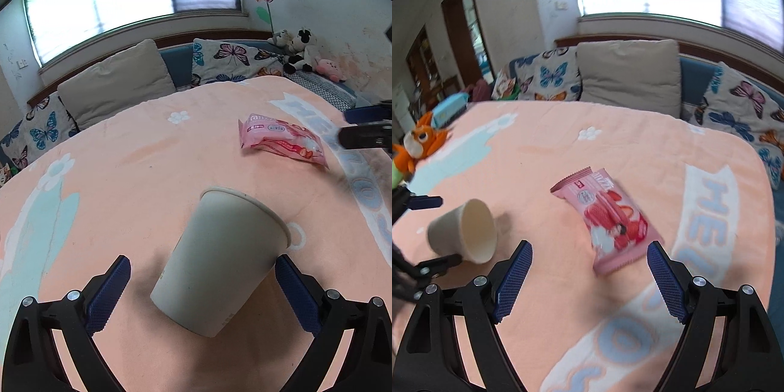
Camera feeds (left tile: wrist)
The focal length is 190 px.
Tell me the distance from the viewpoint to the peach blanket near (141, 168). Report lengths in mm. about 237mm
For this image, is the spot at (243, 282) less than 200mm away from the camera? yes
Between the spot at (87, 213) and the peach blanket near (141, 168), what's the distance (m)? about 0.09m
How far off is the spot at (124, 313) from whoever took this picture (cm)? about 13cm
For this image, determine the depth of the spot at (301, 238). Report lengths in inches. about 6in
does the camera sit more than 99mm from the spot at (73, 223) yes
